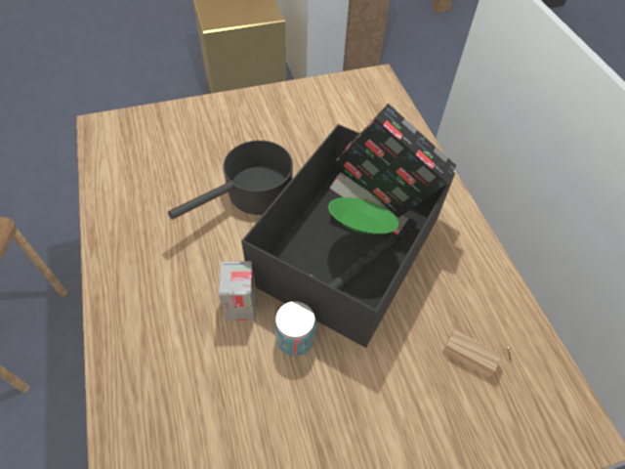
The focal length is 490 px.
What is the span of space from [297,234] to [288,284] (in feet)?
0.70

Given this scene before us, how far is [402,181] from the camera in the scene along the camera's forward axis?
3.417 ft

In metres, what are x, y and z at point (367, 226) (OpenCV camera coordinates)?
(0.119, -0.018, 1.053)

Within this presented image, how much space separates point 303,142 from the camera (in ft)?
4.49

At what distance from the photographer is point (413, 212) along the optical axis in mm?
1231

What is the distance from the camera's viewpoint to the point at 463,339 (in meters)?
1.00

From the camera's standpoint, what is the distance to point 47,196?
221.1 centimetres

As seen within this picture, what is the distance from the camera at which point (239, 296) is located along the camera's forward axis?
0.96m

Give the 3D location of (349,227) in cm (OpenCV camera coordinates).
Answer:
(7.6, -1.5, 101.1)

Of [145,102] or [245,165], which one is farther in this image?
[145,102]

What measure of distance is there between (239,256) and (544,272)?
950 mm

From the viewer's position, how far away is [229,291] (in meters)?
0.96

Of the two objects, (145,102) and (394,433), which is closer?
(394,433)

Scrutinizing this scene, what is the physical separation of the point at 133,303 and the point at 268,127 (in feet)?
2.05

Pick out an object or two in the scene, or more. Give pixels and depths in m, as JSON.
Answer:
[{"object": "box", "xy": [237, 290], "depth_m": 0.959}, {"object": "block", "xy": [472, 353], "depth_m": 0.981}, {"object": "jar", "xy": [295, 328], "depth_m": 0.941}]

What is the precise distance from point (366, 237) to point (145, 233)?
53.4cm

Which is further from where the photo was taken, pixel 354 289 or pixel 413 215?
pixel 413 215

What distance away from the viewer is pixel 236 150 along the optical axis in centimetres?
122.9
